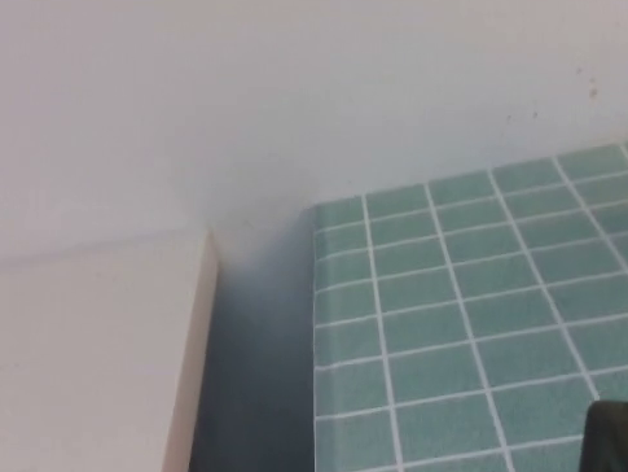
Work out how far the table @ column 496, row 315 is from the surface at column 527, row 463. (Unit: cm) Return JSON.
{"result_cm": 12.0}
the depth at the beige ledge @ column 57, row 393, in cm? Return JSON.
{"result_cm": 52.2}
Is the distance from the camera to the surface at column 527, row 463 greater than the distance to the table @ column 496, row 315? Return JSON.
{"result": false}
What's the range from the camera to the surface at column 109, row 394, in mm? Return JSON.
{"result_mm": 508}
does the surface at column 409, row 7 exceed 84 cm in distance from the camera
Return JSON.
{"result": false}
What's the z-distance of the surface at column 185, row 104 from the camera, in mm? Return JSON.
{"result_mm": 615}
